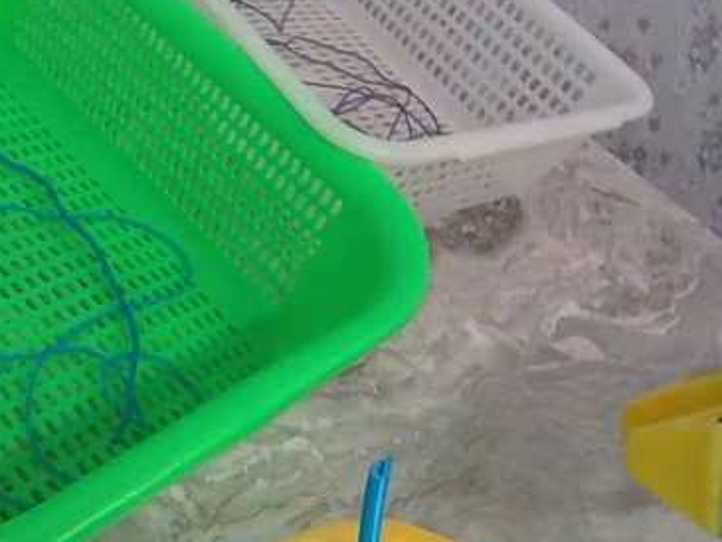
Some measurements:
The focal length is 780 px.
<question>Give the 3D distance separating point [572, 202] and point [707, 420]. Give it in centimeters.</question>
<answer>roughly 35.5 centimeters</answer>
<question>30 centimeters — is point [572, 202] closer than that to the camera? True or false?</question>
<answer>false</answer>
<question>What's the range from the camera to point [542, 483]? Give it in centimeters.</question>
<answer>roughly 38.5 centimeters</answer>
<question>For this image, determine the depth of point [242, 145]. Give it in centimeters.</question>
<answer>roughly 37.4 centimeters</answer>
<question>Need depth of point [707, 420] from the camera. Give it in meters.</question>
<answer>roughly 0.237 meters</answer>
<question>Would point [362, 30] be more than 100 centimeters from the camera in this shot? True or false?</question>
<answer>false</answer>
